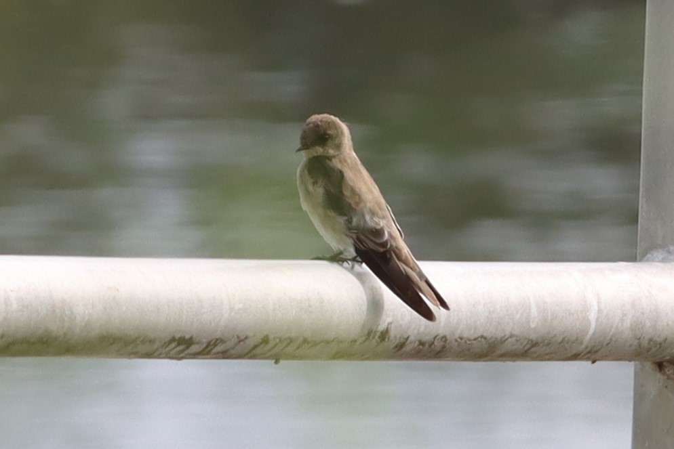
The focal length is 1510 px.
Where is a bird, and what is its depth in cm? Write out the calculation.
Position in the image: (357, 213)
Endpoints: (302, 128), (426, 319)
Span in the image = √((426 - 302)² + (319 - 128)²) = 228 px
Physical span ≈ 12.0 cm
Distance from the camera = focal length × physical span / span in the image = 1510 × 12.0 / 228 = 79.5 cm
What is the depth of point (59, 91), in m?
0.84
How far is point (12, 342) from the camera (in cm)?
57.9
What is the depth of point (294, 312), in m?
0.61
